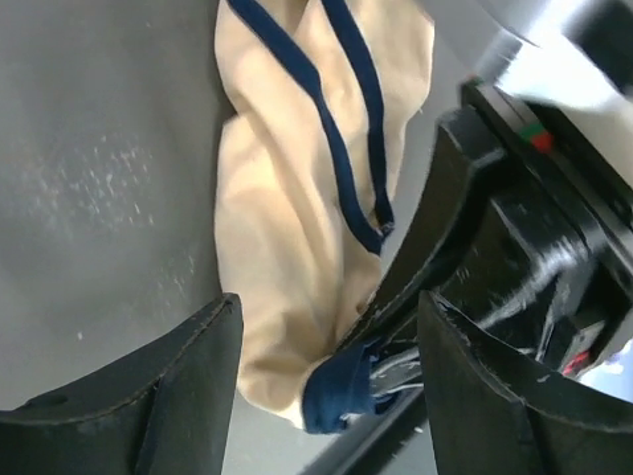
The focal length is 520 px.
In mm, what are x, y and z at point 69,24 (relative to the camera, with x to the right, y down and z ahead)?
(-68, -59, 143)

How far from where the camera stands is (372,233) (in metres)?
0.211

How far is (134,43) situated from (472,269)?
0.394 feet

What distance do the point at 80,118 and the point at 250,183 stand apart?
0.056m

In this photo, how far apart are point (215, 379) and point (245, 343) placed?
0.064m

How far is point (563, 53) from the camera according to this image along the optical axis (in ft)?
0.265

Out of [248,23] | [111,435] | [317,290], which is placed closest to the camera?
[111,435]

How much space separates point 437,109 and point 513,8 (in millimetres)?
185

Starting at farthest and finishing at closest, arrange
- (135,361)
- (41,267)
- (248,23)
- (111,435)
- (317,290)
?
(317,290) > (248,23) > (41,267) > (135,361) > (111,435)

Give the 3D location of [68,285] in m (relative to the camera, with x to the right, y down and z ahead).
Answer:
(-0.072, 0.014, 0.150)

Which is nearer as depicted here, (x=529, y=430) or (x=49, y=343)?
(x=529, y=430)

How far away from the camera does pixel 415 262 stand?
17.0 centimetres

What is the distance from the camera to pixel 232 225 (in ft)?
0.580

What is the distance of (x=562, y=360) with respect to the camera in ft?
0.530

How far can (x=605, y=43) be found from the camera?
7.8cm

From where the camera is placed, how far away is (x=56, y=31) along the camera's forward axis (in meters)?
0.141

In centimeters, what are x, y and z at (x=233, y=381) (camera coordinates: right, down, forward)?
(-2.2, 3.8, 13.5)

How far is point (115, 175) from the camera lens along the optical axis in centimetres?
15.6

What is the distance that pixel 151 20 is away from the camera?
158 mm

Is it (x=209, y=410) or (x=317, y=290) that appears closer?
(x=209, y=410)

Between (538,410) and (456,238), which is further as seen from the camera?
(456,238)

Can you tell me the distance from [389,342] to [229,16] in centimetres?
12.1

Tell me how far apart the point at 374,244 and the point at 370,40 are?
0.262 feet
